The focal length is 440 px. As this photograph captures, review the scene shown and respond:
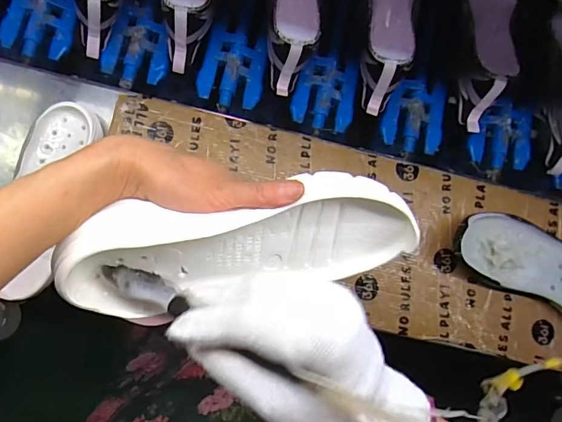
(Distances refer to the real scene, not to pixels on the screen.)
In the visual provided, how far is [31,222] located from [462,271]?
20.98 inches

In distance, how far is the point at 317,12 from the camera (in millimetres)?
556

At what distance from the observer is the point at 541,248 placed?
59.7 cm

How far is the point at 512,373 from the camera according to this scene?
0.446m

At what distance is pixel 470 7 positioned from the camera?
60.5cm

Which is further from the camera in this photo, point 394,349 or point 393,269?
point 394,349

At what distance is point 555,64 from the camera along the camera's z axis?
0.630 m

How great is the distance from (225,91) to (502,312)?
0.485 m

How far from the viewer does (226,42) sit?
618mm

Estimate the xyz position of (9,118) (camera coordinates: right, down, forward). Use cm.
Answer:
(-34.0, -11.6, 53.6)

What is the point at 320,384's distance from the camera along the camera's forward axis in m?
0.226

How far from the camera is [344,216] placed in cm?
33.8

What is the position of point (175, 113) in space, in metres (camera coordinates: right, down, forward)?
(-0.137, -0.127, 0.566)

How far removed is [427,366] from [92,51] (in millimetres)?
659

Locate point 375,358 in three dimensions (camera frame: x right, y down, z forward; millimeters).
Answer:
(52, 81, 248)

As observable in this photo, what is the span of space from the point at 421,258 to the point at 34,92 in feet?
1.805

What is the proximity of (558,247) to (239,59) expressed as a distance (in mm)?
496

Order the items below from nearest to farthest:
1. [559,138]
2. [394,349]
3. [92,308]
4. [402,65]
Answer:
[92,308]
[402,65]
[559,138]
[394,349]

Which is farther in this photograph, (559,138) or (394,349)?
(394,349)

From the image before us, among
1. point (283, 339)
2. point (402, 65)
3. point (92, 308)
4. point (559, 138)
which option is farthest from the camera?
point (559, 138)

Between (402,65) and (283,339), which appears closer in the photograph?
(283,339)

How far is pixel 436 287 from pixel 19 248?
516mm

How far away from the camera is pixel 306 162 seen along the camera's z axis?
1.942ft
